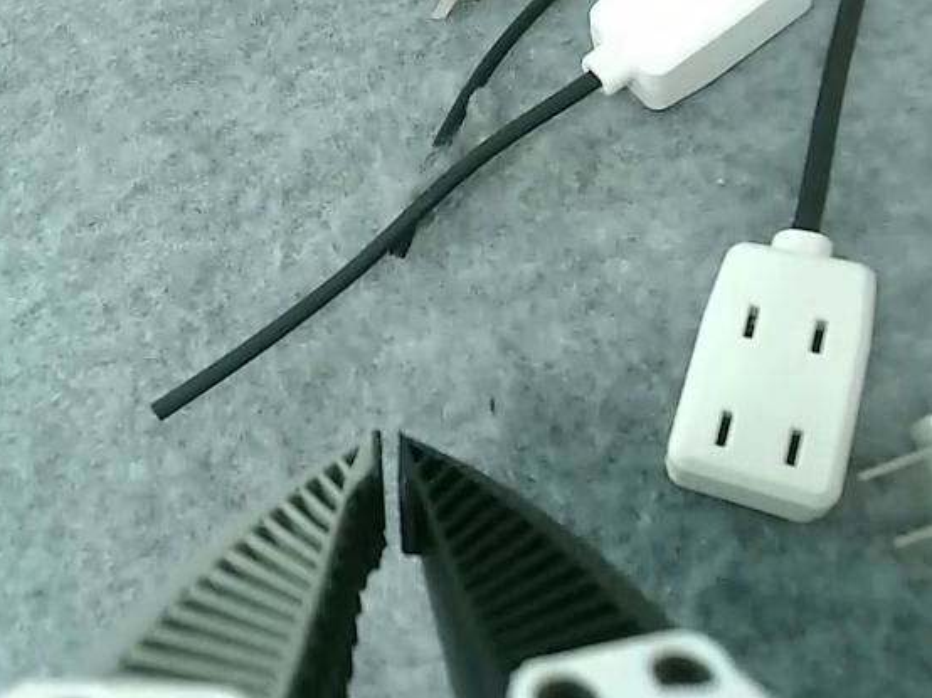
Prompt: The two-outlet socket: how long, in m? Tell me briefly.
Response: A ruler laid along the two-outlet socket would read about 0.057 metres.

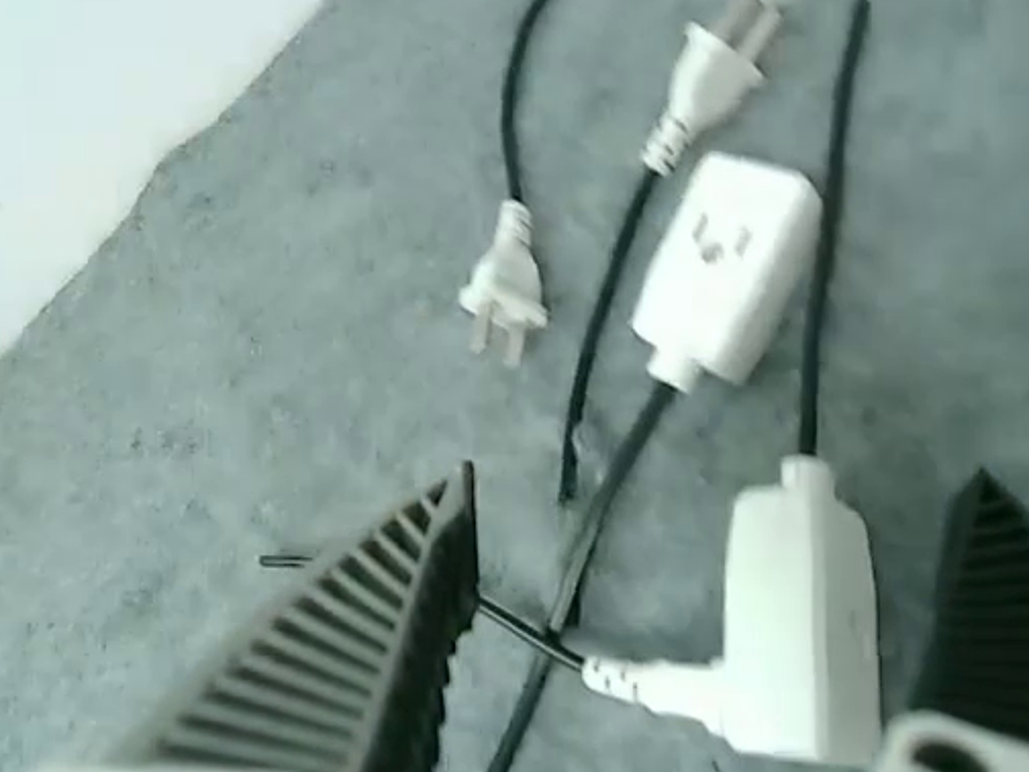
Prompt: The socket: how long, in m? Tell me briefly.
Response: A ruler laid along the socket would read about 0.050 metres.

